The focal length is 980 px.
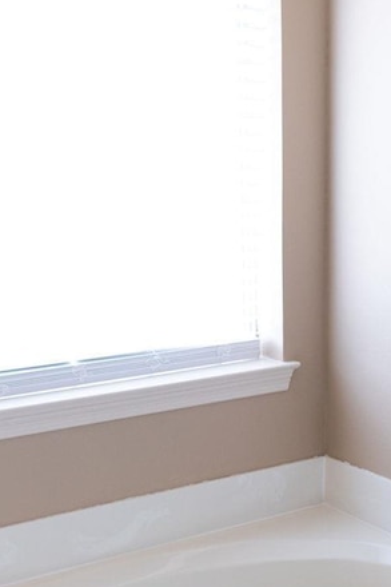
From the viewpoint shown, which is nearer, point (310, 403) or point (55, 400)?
point (55, 400)

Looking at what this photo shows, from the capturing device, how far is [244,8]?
257 centimetres

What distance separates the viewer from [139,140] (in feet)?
8.01

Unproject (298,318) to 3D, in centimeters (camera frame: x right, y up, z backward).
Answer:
(28, -7, -268)

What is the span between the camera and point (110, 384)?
2426mm

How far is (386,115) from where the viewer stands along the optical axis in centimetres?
245

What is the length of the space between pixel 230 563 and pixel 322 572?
0.24 metres

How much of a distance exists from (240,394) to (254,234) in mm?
435

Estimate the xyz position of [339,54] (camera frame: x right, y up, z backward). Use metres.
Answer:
(0.38, 0.62, -2.60)

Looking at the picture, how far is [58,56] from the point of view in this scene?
91.0 inches

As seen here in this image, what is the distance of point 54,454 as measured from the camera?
233 cm

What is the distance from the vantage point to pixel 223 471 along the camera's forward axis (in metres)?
2.59

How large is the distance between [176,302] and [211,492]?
511mm

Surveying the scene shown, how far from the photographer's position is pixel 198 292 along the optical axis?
2.58 metres

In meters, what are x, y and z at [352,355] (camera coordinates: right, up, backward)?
(0.43, -0.17, -2.63)

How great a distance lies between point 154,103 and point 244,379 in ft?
2.39

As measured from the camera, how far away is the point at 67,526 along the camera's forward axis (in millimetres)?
2355

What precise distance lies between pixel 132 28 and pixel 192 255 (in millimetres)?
561

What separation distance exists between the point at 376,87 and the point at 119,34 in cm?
64
